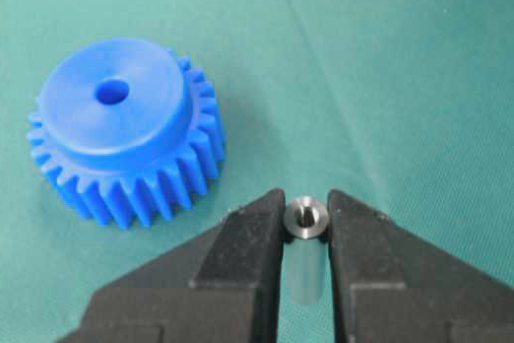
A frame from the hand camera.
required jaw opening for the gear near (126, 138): 3 inches
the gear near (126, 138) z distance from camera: 10 inches
